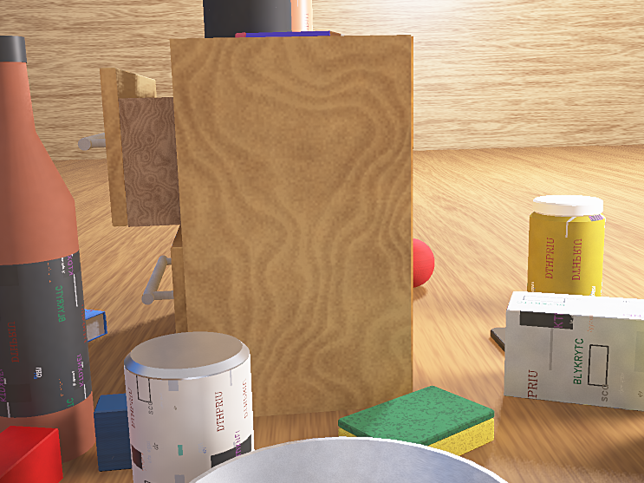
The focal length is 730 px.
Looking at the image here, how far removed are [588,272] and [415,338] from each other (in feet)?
0.713

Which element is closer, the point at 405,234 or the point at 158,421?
the point at 158,421

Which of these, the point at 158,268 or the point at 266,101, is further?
the point at 158,268

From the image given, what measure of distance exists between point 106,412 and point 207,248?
0.143 m

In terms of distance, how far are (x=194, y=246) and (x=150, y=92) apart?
11.83 inches

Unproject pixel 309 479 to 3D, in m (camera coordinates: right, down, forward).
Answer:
(-0.007, 0.134, 0.409)

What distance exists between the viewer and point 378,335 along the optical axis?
1.960ft

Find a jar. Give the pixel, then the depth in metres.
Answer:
[566,245], 0.822 metres

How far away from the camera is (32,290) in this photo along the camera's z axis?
1.629ft

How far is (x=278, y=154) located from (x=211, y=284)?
0.115 meters

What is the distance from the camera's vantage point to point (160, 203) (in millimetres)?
581

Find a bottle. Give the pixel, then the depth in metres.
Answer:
(25,267), 0.492 metres

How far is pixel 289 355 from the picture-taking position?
1.940ft

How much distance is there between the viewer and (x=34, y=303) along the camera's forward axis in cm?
49.9

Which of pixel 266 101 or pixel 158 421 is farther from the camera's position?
pixel 266 101

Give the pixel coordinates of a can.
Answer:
(185, 409)

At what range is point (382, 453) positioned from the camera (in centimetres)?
41.0

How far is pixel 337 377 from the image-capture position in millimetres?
600

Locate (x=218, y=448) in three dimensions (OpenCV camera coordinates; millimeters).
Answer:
(-59, 118, 413)

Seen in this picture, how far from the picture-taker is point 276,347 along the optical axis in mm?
588

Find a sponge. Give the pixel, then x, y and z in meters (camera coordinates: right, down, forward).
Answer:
(425,421), at (0.074, 0.129, 0.523)
